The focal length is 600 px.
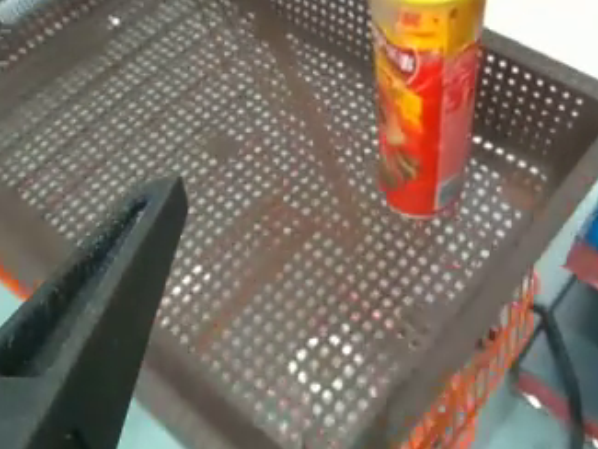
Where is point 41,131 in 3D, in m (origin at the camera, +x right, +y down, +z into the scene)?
(-0.227, -0.083, 0.568)

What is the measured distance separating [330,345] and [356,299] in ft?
0.13

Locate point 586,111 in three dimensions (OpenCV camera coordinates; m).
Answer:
(0.207, -0.082, 0.414)

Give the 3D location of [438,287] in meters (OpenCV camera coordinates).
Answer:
(0.102, 0.046, 0.428)

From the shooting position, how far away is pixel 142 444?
1.17 metres

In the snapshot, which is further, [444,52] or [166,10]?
[166,10]

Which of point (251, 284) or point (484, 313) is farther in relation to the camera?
point (251, 284)

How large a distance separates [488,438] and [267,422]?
0.80 metres

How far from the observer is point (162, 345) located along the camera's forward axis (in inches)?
17.18

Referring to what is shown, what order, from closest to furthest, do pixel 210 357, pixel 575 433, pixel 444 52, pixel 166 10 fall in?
pixel 444 52
pixel 210 357
pixel 166 10
pixel 575 433

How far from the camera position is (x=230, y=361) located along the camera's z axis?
0.43 metres

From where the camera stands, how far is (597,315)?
3.605 ft

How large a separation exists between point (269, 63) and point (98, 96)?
160mm

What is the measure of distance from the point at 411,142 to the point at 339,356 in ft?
0.50

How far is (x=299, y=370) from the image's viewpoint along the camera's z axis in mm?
414

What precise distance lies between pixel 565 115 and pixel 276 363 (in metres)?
0.28

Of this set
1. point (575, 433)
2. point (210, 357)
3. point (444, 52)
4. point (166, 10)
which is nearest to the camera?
point (444, 52)

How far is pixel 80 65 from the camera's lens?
23.72 inches

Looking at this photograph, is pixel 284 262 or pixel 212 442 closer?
pixel 212 442

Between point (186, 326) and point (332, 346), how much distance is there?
0.11 m

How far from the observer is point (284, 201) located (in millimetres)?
487

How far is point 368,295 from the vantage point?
0.43 m

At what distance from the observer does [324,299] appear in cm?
43.9
